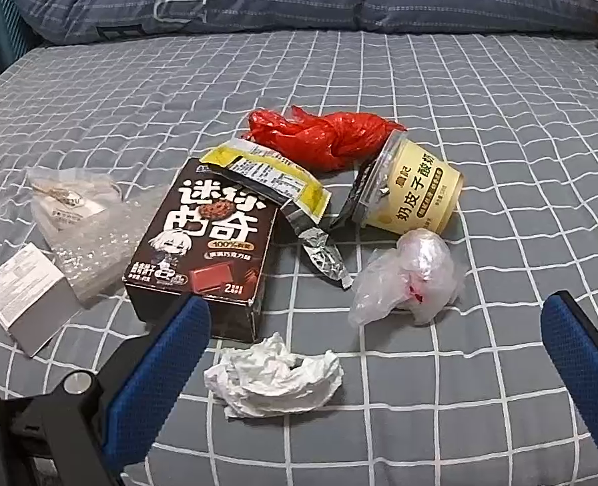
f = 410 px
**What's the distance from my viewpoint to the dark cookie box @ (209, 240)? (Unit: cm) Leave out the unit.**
28.7

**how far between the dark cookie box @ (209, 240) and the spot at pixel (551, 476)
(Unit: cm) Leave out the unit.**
28.8

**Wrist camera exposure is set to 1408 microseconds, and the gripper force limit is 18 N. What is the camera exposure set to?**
The camera exposure is set to 1408 microseconds.

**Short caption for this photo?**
Litter and packaging on a bed

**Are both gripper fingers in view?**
Yes, both are visible

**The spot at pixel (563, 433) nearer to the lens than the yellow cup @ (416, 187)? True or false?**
true

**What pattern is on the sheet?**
It has a grid of white lines on grey.

